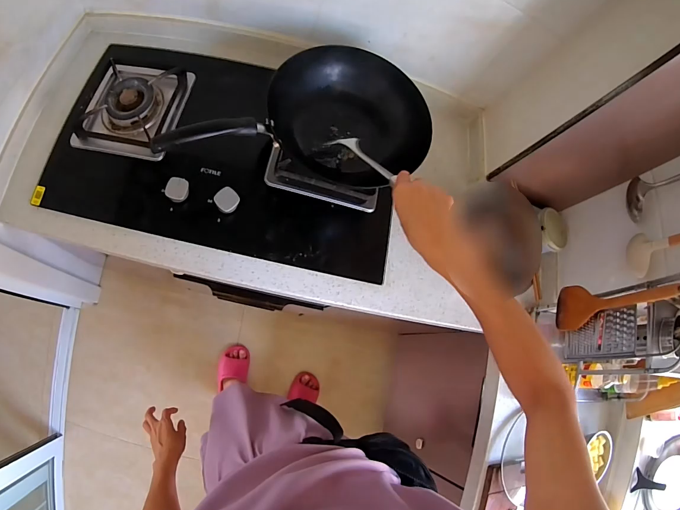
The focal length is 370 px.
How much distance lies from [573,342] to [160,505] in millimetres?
801

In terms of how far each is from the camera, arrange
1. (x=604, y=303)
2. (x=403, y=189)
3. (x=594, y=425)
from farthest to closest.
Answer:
(x=594, y=425) > (x=604, y=303) > (x=403, y=189)

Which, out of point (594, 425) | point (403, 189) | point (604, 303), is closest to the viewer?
point (403, 189)

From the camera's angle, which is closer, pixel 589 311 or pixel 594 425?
pixel 589 311

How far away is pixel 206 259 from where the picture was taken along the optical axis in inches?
24.88

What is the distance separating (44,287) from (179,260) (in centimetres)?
102.7

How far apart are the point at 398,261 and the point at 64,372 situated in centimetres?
137.6

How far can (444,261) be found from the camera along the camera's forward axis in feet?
1.31

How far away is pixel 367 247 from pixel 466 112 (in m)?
0.47

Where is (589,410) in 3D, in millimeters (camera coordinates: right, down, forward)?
(754, 460, 829)

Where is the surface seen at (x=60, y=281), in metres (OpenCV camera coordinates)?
(-1.103, 0.104, 1.132)

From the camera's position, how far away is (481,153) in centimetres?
83.9

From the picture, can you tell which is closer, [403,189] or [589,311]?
[403,189]

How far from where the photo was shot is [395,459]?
19.40 inches

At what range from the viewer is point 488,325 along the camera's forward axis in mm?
376

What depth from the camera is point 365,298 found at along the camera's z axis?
71.4 cm

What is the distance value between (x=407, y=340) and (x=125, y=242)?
110.1cm

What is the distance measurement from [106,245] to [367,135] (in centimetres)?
54.2

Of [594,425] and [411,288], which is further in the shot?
[594,425]

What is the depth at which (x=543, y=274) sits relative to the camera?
0.87 metres

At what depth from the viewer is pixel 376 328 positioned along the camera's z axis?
144.5 centimetres

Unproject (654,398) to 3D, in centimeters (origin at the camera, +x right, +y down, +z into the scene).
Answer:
(86.0, 38.4, 64.9)

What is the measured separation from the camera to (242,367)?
131.7cm
